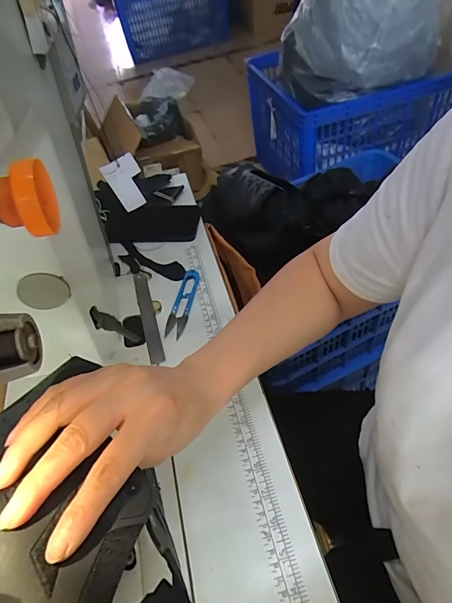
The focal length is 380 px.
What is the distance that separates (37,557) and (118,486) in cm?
4.7

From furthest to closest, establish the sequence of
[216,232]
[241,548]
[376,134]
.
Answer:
[376,134] > [216,232] > [241,548]

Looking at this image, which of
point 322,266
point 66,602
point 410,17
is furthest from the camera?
point 410,17

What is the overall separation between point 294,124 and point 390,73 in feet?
1.234

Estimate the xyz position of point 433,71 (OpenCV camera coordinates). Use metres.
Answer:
(0.762, -0.845, 1.379)

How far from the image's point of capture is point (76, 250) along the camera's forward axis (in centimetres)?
36.4

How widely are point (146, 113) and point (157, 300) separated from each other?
1.345m

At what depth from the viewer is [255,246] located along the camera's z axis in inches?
25.31

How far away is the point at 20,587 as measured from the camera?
0.177 m

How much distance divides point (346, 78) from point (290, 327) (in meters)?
1.317

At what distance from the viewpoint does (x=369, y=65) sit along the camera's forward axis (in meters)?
1.272

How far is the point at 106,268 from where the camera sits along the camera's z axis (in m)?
0.587

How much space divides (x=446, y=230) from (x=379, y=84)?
4.521 feet

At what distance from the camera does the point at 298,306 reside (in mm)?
373

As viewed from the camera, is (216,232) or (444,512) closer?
(444,512)

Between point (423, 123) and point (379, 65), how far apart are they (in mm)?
541

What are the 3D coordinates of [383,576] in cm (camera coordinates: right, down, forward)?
(19.1, 33.2, 45.4)

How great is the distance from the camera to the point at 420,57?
4.162 feet

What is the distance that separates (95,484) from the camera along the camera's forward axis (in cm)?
19.8

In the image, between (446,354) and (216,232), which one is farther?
(216,232)

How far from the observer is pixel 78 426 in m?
0.209

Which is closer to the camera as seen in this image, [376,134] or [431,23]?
[431,23]

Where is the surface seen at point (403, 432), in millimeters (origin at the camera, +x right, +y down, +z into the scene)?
(132, 98, 280)
